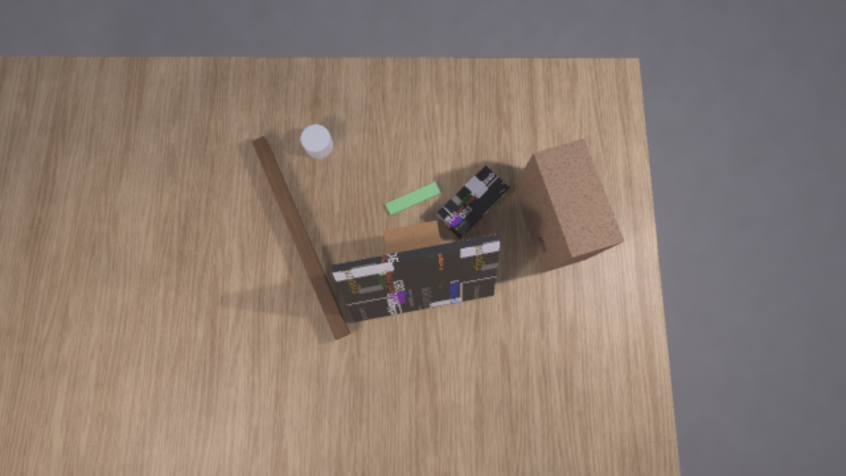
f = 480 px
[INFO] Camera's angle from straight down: 12 deg
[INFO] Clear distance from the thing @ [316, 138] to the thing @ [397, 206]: 4.0 inches
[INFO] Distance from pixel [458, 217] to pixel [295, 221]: 7.9 inches
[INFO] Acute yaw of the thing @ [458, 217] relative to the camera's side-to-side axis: 45 deg
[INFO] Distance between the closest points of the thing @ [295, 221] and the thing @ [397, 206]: 4.1 inches
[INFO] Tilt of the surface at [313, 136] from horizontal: 0 deg
